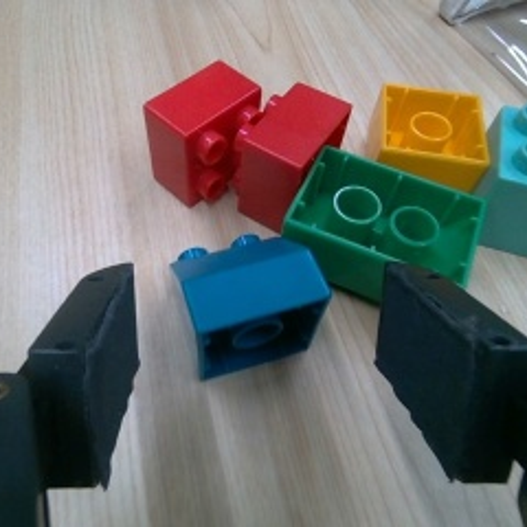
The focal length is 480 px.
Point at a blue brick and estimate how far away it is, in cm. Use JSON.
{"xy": [253, 301], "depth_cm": 10.7}
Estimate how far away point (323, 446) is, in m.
0.120
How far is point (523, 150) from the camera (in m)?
0.127
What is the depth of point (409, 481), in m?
0.116
